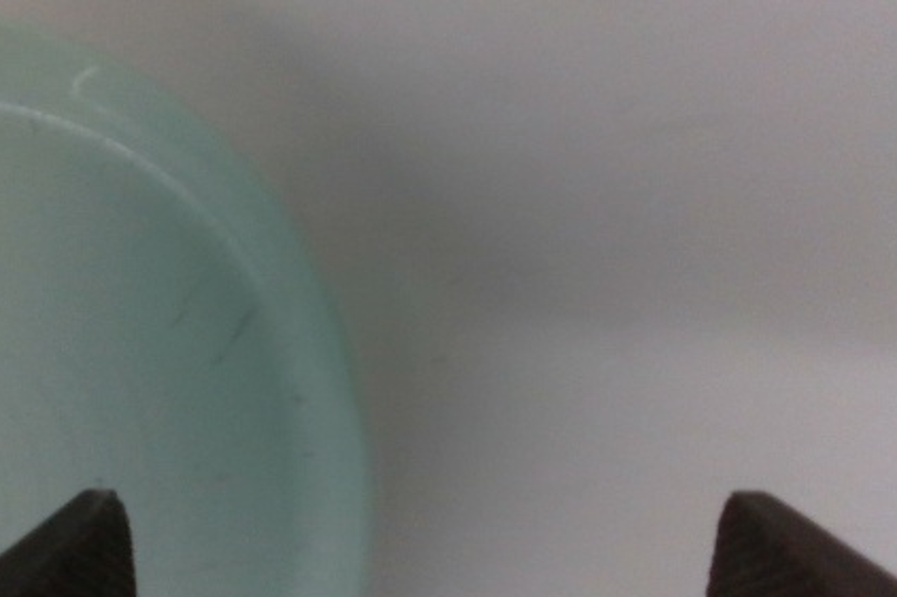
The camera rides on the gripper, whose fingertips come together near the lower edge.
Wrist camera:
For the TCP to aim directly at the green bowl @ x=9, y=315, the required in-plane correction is 3.1in left and 0.1in up.
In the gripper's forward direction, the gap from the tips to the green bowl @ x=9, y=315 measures 3.3in.
